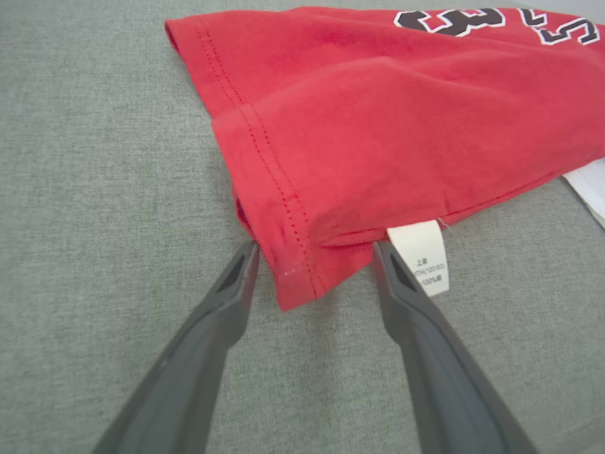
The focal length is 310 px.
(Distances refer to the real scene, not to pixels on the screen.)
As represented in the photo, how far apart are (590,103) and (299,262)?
7.97 inches

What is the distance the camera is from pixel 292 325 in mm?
123

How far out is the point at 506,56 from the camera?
0.17 m

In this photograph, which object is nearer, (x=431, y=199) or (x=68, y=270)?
(x=68, y=270)

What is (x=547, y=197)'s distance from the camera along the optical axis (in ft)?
0.58

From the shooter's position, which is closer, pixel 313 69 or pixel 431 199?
pixel 431 199

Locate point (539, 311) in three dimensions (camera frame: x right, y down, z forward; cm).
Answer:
(12.2, 4.4, 15.3)

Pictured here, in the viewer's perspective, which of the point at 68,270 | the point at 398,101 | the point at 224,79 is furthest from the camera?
the point at 224,79

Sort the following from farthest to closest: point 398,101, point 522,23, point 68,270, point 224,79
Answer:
point 522,23 > point 224,79 > point 398,101 > point 68,270

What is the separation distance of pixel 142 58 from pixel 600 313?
286 mm

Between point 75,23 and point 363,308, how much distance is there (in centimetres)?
21.3

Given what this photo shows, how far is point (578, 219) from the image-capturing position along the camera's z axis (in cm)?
17.9

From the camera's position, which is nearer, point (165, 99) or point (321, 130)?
point (321, 130)

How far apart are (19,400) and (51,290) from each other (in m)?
0.04

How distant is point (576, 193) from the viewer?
7.29 inches

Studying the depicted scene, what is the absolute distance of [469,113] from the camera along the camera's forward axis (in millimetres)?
150

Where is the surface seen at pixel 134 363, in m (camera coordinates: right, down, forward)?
(-0.059, 0.048, 0.109)

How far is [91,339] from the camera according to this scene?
108mm

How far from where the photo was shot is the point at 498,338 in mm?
144

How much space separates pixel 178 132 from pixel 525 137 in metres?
0.18

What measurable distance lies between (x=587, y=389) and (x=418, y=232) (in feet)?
0.43

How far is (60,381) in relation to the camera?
103 mm

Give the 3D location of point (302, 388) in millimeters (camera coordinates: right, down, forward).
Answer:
(0, 62, 119)
